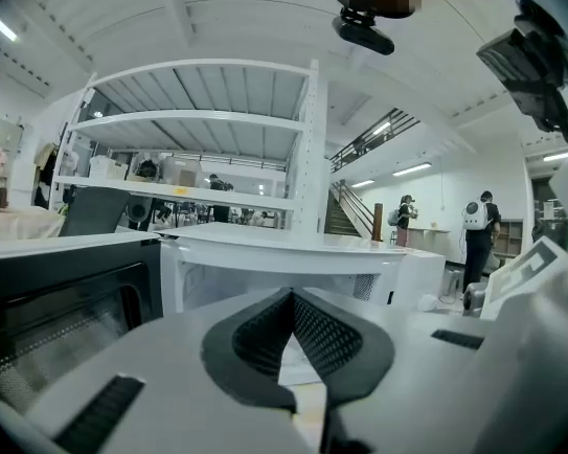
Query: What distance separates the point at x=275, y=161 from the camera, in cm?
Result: 129.3 cm
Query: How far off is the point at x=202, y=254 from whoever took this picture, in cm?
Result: 17.1 cm
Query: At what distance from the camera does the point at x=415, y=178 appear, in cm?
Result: 333.8 cm
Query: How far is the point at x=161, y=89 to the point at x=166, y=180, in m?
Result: 0.804 m
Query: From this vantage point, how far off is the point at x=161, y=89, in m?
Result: 0.806 m
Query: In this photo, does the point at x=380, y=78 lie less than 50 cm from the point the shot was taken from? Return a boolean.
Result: False
